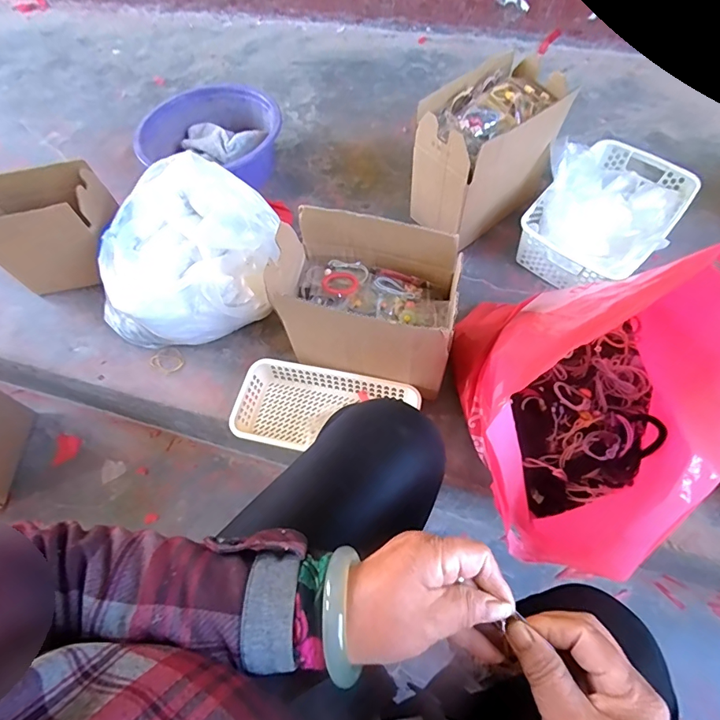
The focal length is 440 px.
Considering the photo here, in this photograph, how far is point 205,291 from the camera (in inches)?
25.78

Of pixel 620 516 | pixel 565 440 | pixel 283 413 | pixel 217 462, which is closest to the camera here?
pixel 620 516

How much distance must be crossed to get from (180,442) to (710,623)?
968 millimetres

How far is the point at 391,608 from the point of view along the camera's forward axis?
0.815 feet

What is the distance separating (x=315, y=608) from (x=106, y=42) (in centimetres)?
163.4

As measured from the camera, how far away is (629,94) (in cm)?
103.1

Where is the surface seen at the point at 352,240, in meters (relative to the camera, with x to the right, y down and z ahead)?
(-0.011, -0.168, 0.620)

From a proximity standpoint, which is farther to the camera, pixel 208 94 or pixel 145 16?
pixel 145 16

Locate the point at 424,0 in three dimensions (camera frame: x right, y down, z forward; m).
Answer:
(0.165, -0.925, 1.135)

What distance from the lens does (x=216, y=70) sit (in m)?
1.154

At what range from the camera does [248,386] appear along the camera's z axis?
2.237ft

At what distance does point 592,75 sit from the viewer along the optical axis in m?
1.080

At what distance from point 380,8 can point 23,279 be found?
1.109 metres

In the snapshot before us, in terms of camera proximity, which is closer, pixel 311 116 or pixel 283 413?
pixel 283 413

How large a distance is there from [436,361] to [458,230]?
313mm

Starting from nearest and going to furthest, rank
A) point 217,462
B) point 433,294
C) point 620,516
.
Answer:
1. point 620,516
2. point 433,294
3. point 217,462

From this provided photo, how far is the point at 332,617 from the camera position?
0.257 m

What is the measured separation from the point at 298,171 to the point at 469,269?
1.440ft

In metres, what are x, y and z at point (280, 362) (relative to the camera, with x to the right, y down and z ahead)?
(-0.124, 0.004, 0.685)

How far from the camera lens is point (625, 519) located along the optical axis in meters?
0.467

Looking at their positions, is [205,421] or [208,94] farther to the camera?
[208,94]

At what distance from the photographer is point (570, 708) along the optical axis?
233 millimetres

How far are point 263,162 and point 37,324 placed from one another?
53.4cm
